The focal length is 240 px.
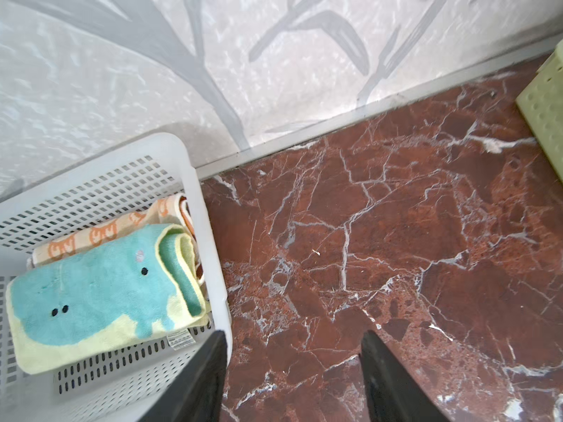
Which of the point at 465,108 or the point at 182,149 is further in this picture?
the point at 465,108

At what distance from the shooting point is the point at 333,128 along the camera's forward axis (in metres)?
0.379

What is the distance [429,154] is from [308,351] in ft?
0.973

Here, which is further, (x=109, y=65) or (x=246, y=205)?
(x=246, y=205)

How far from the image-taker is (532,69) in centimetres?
32.6

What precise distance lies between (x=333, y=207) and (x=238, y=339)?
208 mm

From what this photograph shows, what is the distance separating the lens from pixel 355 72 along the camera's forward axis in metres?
0.328

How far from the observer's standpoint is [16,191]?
1.174 ft

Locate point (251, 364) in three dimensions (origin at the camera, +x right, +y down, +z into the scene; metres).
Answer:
(-0.037, 0.181, 0.303)

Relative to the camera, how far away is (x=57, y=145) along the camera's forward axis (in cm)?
31.0

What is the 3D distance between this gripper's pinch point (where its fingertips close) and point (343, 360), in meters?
0.234

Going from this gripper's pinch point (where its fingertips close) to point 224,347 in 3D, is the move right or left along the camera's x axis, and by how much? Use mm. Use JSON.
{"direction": "left", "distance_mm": 27}

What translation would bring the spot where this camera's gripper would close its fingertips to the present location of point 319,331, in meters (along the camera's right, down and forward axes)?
(0.044, 0.091, 0.202)

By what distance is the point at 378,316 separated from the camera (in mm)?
287

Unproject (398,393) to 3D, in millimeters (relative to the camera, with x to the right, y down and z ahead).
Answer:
(31, 45, 62)

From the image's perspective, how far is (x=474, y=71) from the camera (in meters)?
0.349

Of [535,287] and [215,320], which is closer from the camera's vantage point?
[215,320]

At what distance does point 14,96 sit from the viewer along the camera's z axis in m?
0.247

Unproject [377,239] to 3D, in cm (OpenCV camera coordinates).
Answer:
(12.9, 3.5, 31.1)

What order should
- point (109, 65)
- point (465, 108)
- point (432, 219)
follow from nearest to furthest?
point (109, 65) → point (432, 219) → point (465, 108)

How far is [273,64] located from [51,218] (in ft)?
1.147

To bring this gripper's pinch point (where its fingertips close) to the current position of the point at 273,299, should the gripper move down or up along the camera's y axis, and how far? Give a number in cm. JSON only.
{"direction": "down", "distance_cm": 5.9}

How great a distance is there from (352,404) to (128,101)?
41.5 cm

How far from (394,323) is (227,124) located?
336 mm

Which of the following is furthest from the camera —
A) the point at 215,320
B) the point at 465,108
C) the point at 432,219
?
the point at 465,108

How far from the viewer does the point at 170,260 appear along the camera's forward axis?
27.5 centimetres

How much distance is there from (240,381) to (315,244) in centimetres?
18.6
